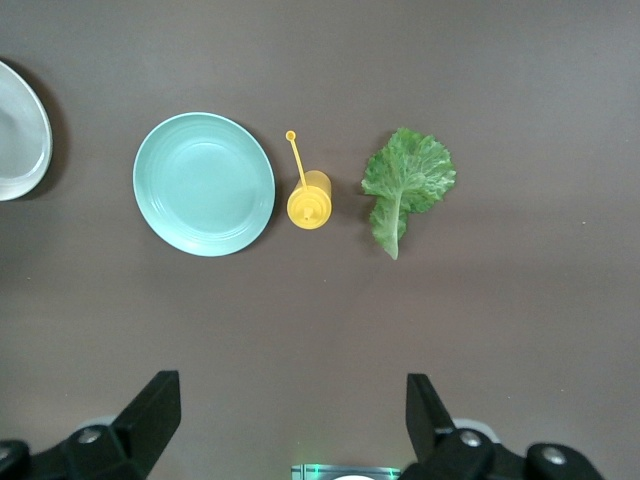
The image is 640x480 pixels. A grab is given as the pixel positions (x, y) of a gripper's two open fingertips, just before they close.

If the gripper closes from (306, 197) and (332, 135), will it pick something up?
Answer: No

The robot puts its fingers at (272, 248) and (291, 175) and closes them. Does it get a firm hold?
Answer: No

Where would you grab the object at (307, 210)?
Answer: [[277, 196], [341, 216]]

